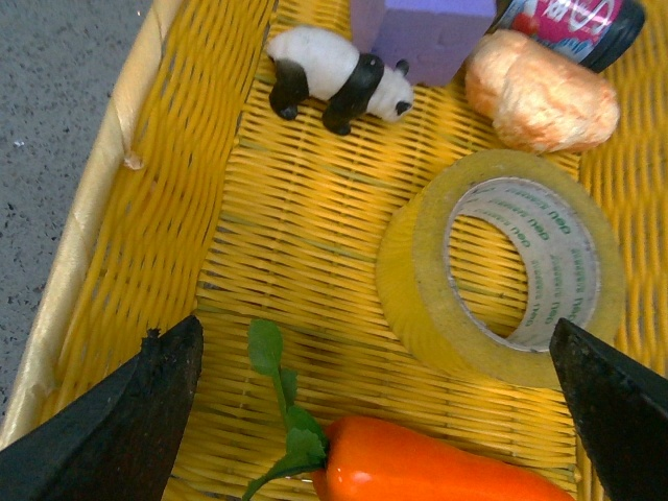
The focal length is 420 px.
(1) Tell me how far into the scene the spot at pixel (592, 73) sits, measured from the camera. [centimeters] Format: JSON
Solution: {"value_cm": 23.6}
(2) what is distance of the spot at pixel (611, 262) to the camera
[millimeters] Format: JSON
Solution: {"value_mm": 197}
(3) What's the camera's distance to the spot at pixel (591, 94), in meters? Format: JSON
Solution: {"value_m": 0.221}
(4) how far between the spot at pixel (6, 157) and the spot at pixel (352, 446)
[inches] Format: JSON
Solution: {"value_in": 8.2}
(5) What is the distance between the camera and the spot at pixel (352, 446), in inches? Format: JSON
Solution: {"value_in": 6.4}
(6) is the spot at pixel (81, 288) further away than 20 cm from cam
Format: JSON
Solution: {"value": false}
